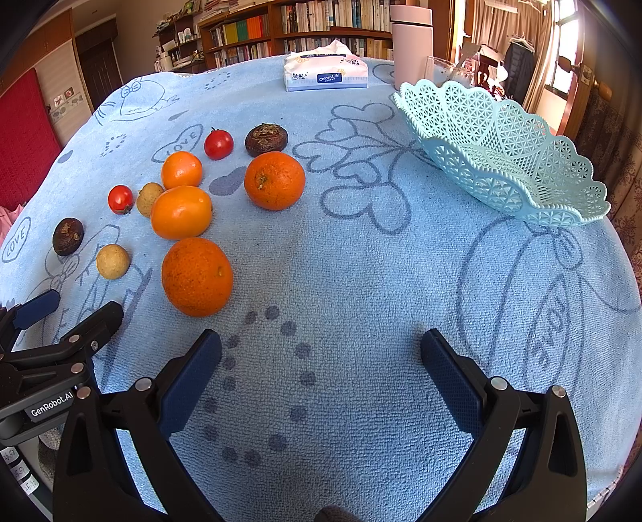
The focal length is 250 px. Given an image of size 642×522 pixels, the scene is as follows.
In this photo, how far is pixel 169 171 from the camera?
6.35 inches

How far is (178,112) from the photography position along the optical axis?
30.4 cm

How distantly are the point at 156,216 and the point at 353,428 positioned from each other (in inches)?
6.23

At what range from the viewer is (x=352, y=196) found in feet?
0.54

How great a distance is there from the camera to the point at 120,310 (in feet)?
0.38

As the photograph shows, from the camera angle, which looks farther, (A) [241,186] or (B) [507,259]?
(A) [241,186]

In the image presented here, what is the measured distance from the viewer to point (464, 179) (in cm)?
12.7

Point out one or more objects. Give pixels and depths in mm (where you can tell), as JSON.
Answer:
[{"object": "light-blue lattice basket", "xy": [501, 148], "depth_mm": 198}, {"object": "rough orange", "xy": [197, 276], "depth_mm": 101}, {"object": "pink canister", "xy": [409, 44]}, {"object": "glass", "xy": [441, 70]}, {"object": "tissue pack", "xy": [326, 74], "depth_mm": 284}]

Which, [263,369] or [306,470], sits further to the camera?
[263,369]

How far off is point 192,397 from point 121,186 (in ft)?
0.66

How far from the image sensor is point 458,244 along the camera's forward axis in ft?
0.45

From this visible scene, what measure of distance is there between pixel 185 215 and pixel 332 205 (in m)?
0.09

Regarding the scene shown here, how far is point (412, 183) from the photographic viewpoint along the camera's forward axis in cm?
17.0

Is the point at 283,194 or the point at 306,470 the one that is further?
the point at 283,194

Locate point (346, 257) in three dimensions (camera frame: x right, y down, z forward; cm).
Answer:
(1.6, -0.3, 13.7)

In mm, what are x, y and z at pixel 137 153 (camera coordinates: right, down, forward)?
(-241, -147, 241)

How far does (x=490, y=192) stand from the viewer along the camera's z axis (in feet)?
0.38

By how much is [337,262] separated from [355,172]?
0.08 m
